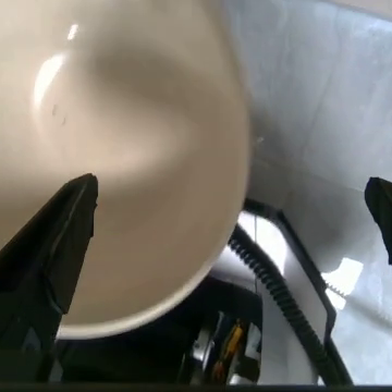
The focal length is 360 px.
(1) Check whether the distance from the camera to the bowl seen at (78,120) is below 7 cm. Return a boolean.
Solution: false
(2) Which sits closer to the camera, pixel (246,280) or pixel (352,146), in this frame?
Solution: pixel (246,280)
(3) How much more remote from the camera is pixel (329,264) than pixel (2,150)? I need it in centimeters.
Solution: 49.4 cm
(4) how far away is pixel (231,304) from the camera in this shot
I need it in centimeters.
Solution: 46.5 cm
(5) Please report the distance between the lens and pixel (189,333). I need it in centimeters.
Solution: 50.1 cm
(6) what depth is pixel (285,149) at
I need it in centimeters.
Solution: 63.8 cm
